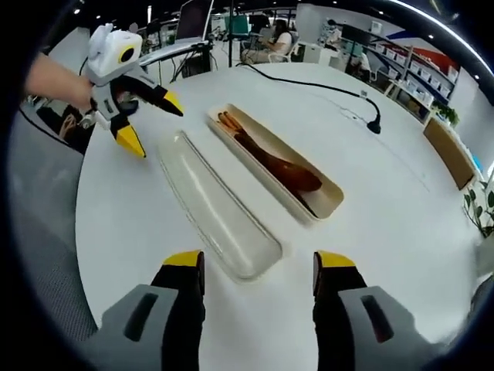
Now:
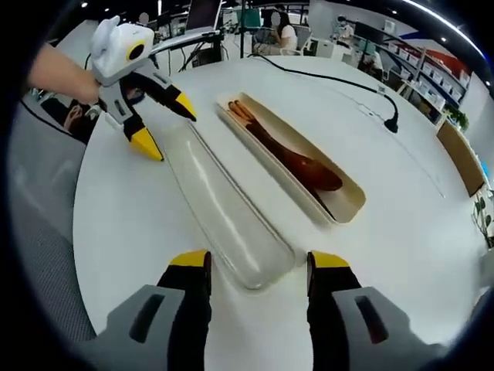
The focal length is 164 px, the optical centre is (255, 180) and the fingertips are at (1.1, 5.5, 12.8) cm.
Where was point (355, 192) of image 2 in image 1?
[334, 191]
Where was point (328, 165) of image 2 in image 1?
[309, 168]
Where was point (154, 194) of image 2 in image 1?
[152, 198]
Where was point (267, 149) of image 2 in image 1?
[253, 156]
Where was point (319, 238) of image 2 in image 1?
[302, 233]
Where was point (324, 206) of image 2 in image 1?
[305, 205]
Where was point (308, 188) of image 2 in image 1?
[290, 189]
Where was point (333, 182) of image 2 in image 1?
[313, 183]
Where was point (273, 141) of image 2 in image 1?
[258, 149]
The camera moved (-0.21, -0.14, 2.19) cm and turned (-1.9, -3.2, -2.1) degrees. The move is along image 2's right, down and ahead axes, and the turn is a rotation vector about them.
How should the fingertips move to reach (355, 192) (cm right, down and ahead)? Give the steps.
Same point in image 1: (334, 191)
Lens distortion: too large to triangulate
Depth by eye ~ 13.3 cm
Right of the camera ~ 9.4 cm
Down from the camera ~ 1.1 cm
Offset = (right, down, depth) - fingertips = (9.4, 1.1, 13.3) - (1.1, 5.5, 12.8) = (8.3, -4.4, 0.5) cm
Would closing now pinch that exact spot? no
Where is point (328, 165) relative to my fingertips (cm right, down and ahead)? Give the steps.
Same point in image 1: (309, 168)
Lens distortion: small
Without the rotation = (309, 168) rotated by (1.9, 3.2, 2.1) degrees = (320, 164)
Disparity in x = 320 - 328 = -8 px, too small to triangulate
Depth by eye ~ 15.4 cm
Right of the camera ~ 7.4 cm
Down from the camera ~ -1.6 cm
Offset = (right, down, depth) - fingertips = (7.4, -1.6, 15.4) - (1.1, 5.5, 12.8) = (6.3, -7.1, 2.6) cm
Would closing now pinch that exact spot? no
